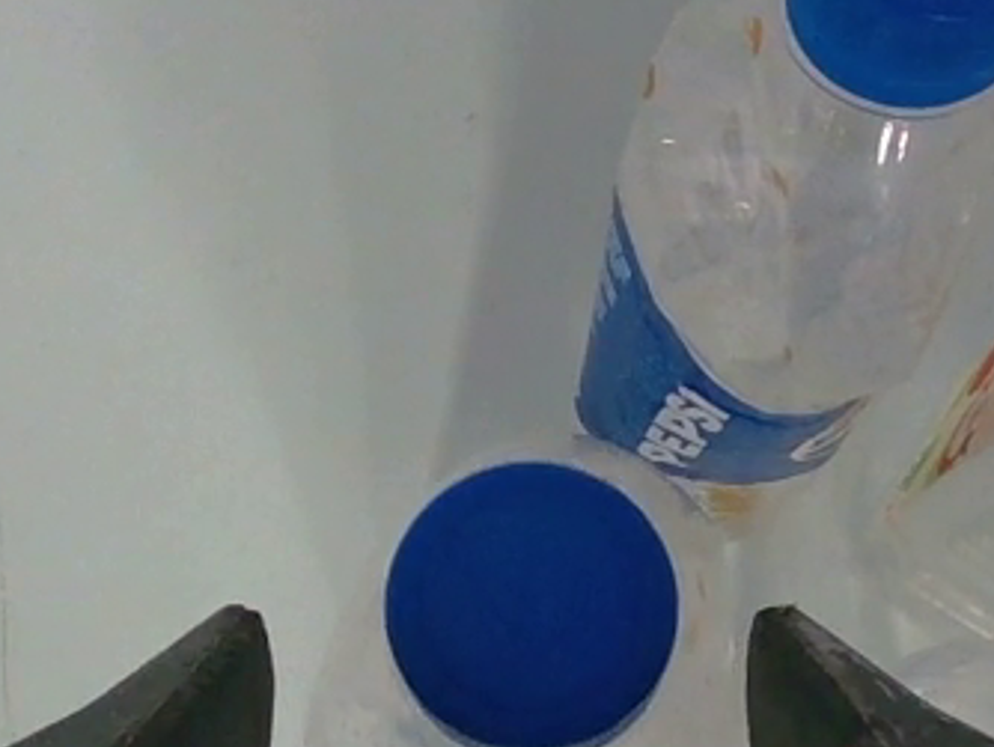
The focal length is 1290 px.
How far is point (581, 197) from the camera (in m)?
0.388
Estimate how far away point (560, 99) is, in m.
0.396
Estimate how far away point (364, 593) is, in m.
0.358
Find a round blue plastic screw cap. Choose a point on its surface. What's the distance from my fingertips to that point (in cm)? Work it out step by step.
Where the fingertips would meet: at (503, 638), depth ≈ 14.9 cm
Round blue plastic screw cap: at (531, 578), depth ≈ 12.6 cm
Ahead = object depth − fingertip depth = 12.6 − 14.9 = -2.3 cm
Right of the fingertips ≈ 0.3 cm
Down from the fingertips ≈ -0.9 cm
Straight-line distance = √(ahead² + right² + down²) = √((-2.3)² + 0.3² + (-0.9)²) = 2.5 cm
